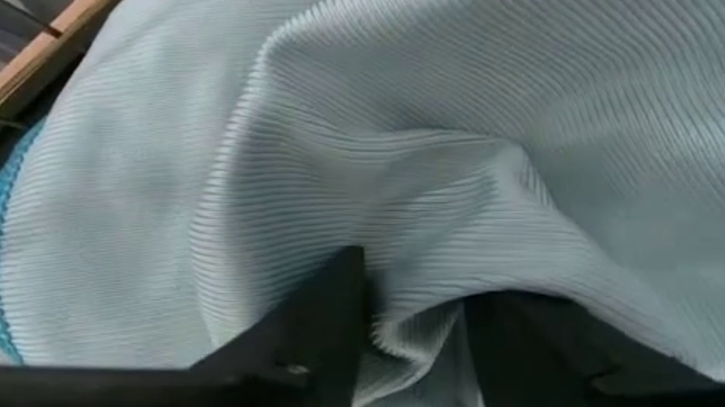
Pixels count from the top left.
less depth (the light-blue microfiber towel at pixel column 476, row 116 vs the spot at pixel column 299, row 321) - The spot at pixel column 299, row 321
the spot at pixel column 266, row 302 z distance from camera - 4 inches
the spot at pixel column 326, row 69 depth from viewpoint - 3 inches
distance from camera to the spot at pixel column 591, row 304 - 3 inches
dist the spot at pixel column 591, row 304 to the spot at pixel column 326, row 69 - 2 inches
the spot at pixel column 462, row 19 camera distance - 3 inches
